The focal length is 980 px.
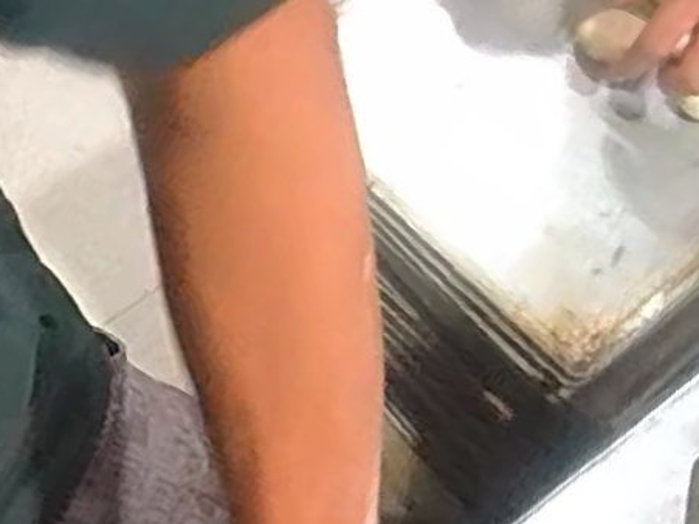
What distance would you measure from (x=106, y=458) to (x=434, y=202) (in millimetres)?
258

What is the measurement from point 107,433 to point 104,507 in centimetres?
4.7

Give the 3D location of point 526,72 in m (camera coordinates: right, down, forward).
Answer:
(0.129, -0.139, 0.710)

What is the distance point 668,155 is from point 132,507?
0.424 m

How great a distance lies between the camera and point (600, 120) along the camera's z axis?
2.218 ft

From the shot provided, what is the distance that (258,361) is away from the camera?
318 mm

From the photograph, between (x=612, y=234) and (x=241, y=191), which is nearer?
(x=241, y=191)

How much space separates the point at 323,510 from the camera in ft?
1.086

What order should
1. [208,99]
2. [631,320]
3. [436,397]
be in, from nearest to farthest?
[208,99]
[631,320]
[436,397]

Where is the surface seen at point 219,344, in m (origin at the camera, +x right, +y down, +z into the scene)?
(-0.042, 0.027, 0.319)

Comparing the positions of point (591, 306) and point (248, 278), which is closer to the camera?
point (248, 278)

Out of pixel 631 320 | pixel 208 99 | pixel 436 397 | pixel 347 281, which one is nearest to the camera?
pixel 208 99

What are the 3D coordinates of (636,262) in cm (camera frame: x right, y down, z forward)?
(17.8, 0.0, 60.6)

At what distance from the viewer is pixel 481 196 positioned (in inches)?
25.05

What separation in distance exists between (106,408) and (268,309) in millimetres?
299

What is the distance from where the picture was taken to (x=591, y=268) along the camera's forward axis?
606mm

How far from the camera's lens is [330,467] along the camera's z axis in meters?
0.328

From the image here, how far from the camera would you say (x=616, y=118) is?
67.7 centimetres

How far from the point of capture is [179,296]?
323mm

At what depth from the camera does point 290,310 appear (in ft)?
1.030

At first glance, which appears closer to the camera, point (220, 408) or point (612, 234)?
point (220, 408)

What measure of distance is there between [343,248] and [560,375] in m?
0.293

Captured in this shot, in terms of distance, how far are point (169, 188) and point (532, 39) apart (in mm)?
488
